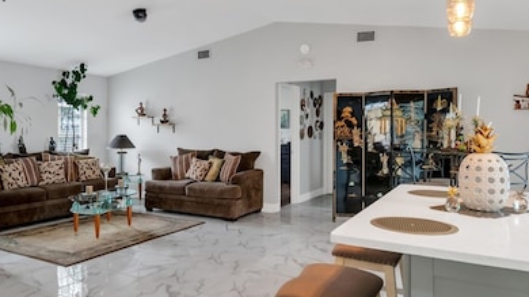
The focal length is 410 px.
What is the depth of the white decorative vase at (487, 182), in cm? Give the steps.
Edge pixels: (483, 153), (483, 211)
True size: about 25.8 cm
Size in pixels = 211 - 153 = 58 px
Distance from the camera = focal length * true size / size in pixels = 410 * 25.8 / 58 = 182.4 cm
